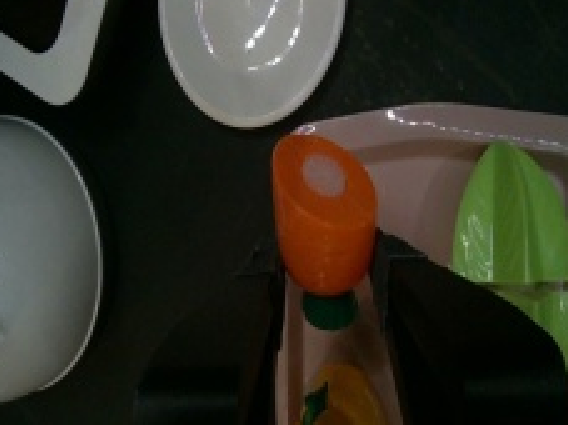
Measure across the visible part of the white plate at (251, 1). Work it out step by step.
True size ~ 9.6 cm
Edges: (158, 8), (344, 8)
Size in the image = 344 - 158 = 186 px
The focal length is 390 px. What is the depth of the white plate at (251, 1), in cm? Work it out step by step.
Distance = focal length * true size / size in the image = 390 * 9.6 / 186 = 20.1 cm
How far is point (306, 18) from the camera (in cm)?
19.4
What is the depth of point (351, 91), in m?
0.201
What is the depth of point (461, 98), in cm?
19.1
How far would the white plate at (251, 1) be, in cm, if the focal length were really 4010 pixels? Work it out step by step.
Distance = focal length * true size / size in the image = 4010 * 9.6 / 186 = 207.0 cm
